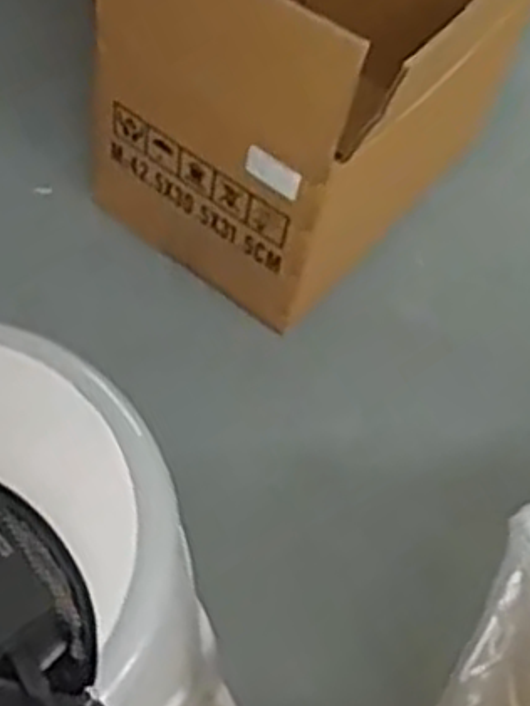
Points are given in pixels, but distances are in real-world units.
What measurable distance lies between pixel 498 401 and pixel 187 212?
42.4 cm

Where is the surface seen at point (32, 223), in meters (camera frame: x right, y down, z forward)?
(-0.297, -0.165, 1.367)

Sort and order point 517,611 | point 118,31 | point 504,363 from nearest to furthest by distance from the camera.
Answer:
point 517,611 < point 118,31 < point 504,363

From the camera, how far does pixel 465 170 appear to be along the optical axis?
1.38 m

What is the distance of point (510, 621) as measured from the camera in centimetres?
66.1

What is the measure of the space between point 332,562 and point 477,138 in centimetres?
55.9

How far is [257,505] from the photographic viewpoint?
4.239 ft

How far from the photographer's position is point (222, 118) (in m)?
1.07

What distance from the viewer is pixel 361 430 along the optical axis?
128.7 centimetres

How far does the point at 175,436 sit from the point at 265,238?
0.30 meters

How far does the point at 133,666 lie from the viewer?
0.61m

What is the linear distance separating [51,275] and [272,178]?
0.41 m

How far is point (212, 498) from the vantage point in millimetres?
1312

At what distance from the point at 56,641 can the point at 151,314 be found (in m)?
0.82

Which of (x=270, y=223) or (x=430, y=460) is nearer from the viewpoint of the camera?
(x=270, y=223)

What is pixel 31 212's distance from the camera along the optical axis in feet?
4.48

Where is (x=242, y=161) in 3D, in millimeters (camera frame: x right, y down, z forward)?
(-23, -196, 1096)

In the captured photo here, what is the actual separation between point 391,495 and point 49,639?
77.7 centimetres

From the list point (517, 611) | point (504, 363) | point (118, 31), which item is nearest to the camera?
point (517, 611)

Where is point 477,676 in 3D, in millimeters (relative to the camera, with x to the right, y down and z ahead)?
(119, 181, 656)

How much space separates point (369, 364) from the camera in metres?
1.29

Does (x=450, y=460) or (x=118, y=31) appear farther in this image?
(x=450, y=460)

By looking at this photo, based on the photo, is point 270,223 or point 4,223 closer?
point 270,223
